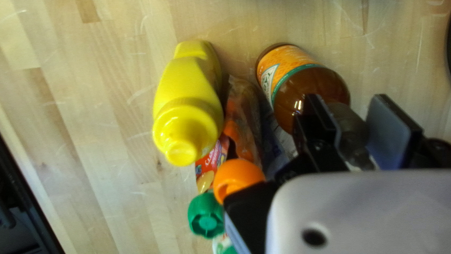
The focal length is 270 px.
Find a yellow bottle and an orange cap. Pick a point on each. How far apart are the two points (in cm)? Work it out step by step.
Yellow bottle: at (187, 129), depth ≈ 15.7 cm
Orange cap: at (239, 174), depth ≈ 16.0 cm
Offset in the image plane ≈ 4.0 cm
Depth offset = 16.0 - 15.7 = 0.3 cm
Straight-line distance = √(offset in the image plane² + depth offset²) = √(4.0² + 0.3²) = 4.0 cm
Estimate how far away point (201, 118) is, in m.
0.164
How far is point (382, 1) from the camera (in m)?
0.276
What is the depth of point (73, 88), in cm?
28.9
